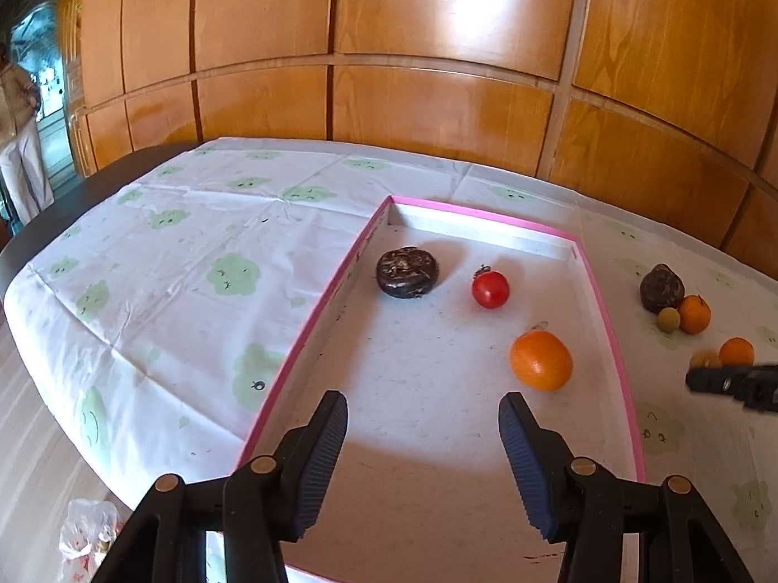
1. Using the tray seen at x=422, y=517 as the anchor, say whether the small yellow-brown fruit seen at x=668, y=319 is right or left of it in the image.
Right
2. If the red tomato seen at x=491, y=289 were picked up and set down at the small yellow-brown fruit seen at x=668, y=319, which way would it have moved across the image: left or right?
Right
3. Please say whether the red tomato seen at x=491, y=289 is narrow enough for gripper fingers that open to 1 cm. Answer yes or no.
No
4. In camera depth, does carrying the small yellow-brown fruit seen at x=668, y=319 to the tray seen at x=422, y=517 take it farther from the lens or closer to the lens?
Closer
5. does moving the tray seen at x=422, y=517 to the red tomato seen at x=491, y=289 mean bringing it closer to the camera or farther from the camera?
Farther
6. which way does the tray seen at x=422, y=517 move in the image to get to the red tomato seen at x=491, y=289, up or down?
Up
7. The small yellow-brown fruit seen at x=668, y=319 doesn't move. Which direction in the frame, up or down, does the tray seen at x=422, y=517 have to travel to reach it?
Up
